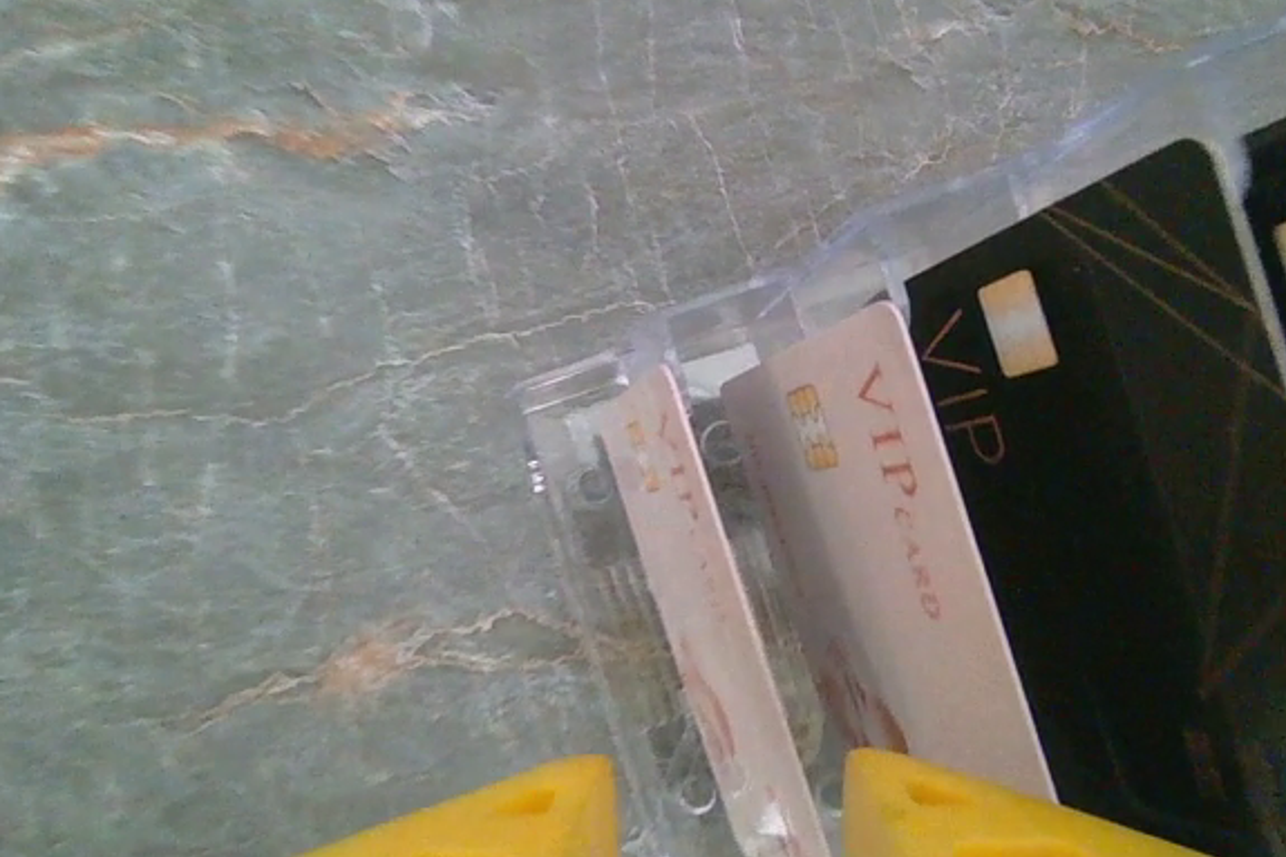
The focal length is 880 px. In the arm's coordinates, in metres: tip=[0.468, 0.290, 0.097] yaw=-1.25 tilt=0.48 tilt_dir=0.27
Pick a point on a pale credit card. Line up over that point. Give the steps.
Pale credit card: pixel (817, 399)
Spot straight below the gripper: (715, 655)
Gap right in the image ≈ 0.012 m
Gap up in the image ≈ 0.043 m
Image right, in the arm's axes = (cos(yaw), sin(yaw)) = (cos(-1.25), sin(-1.25)) = (0.315, -0.949)
Image up, in the arm's axes = (-sin(yaw), cos(yaw)) = (0.949, 0.315)
Move = gap right × image right + gap up × image up = 0.012 × (0.315, -0.949) + 0.043 × (0.949, 0.315) = (0.045, 0.002) m
Target = tip + move = (0.468, 0.290) + (0.045, 0.002) = (0.513, 0.292) m
Distance to move = √(0.045² + 0.002²) = 0.045 m
Lined up before moving (within 0.02 m)? 0.045 ≥ 0.02, so no
